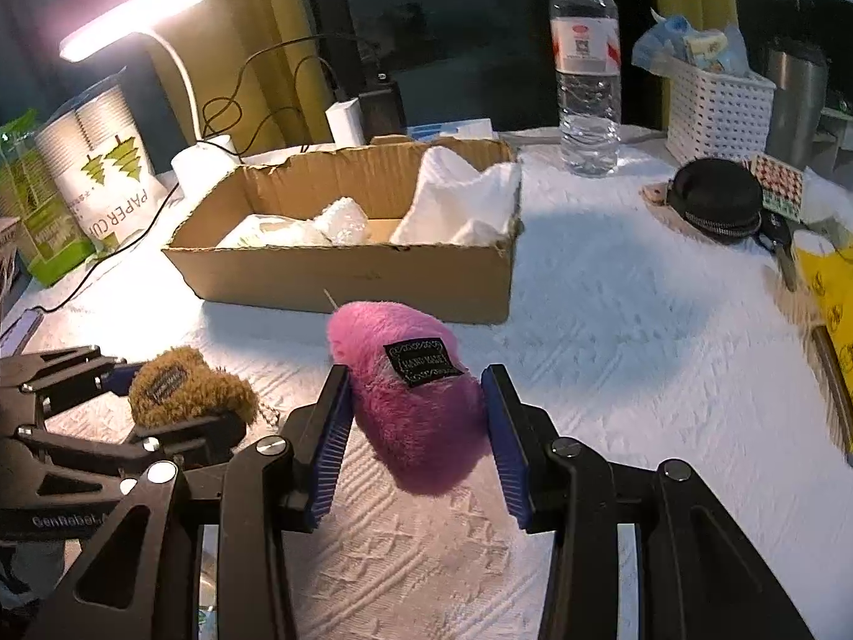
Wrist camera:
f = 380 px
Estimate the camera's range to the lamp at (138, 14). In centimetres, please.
21.5cm
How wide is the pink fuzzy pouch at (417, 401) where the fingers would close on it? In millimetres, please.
37mm
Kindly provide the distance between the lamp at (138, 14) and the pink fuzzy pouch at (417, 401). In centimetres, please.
38.9cm
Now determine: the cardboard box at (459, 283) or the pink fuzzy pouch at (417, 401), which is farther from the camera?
the cardboard box
